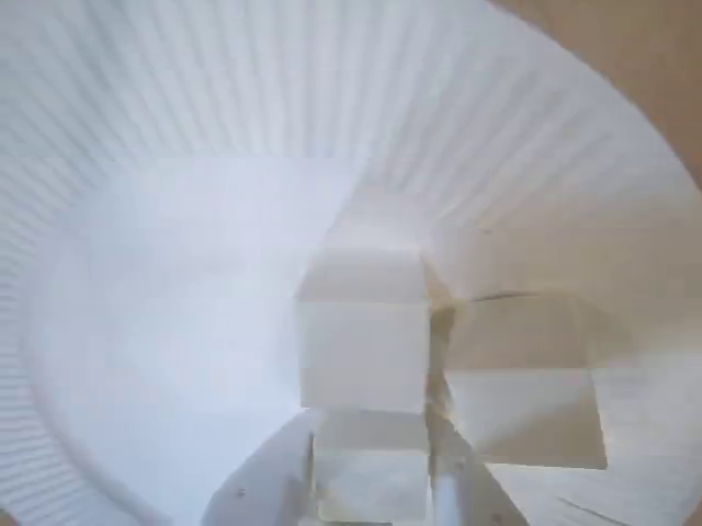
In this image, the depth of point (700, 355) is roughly 9.8 centimeters.
